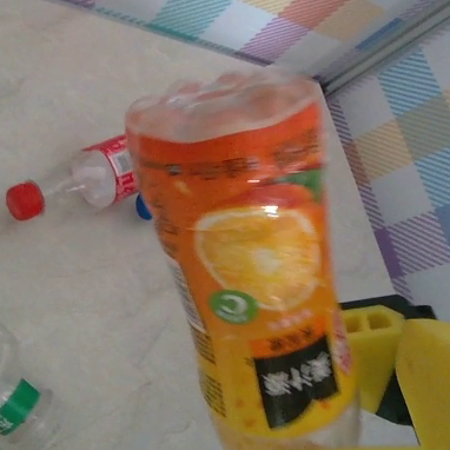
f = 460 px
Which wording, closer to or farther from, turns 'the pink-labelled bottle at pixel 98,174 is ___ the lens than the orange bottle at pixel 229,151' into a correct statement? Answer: farther from
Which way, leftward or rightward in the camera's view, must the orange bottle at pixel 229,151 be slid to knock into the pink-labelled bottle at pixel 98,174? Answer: leftward
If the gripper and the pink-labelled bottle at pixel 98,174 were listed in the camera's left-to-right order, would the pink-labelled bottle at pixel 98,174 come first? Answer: yes
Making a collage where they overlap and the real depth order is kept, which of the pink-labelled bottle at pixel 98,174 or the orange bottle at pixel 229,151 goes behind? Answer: the pink-labelled bottle
